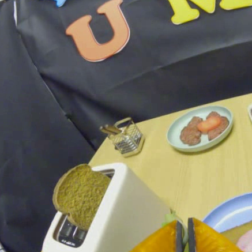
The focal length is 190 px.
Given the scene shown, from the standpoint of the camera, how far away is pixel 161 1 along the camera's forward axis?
0.594m

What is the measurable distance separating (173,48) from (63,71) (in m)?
0.566

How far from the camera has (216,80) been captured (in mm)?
672

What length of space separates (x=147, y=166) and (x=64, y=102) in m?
0.701

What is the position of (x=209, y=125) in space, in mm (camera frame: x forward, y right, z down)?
(475, 226, -3)

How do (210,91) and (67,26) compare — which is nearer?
(210,91)

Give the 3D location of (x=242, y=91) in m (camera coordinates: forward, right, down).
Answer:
(0.645, 0.461, -0.176)

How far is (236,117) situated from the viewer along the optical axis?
1.571ft

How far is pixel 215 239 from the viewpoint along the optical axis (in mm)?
86

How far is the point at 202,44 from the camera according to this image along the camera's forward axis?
2.057 feet

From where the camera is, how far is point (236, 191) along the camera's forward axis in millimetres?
270

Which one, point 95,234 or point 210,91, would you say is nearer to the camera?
point 95,234

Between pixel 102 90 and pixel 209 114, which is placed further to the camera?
pixel 102 90

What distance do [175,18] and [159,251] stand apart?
80.3 centimetres

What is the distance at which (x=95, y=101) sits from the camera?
943mm

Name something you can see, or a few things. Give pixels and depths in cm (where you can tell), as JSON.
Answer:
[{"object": "brown bread slice", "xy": [81, 195]}, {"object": "white toaster", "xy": [119, 216], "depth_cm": 19.2}]

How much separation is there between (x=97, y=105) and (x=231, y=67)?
658mm

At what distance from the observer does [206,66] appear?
2.173ft
